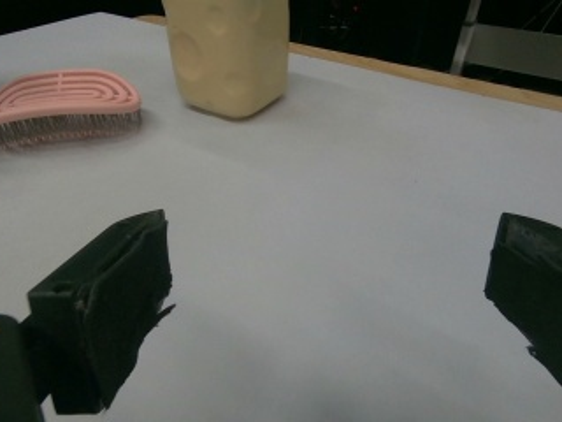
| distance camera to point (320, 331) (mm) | 174 |
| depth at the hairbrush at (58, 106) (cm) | 28.1 |
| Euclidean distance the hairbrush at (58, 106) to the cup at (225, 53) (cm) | 12.8 |
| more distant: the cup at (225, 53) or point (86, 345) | cup at (225, 53) |
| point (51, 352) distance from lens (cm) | 6.2 |
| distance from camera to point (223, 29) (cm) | 27.8 |
